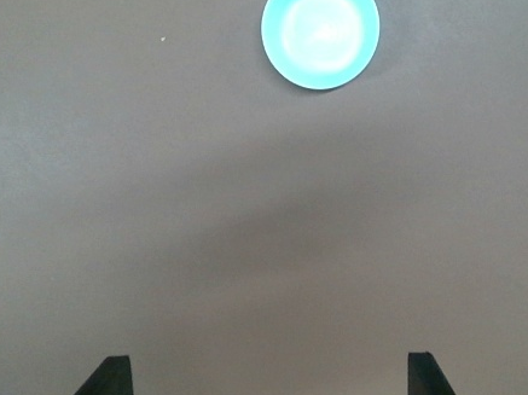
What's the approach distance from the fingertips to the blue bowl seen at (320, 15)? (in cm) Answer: 36.4 centimetres more.
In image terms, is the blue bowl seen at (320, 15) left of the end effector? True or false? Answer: False.
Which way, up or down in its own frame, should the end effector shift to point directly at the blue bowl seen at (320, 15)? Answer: It's up.
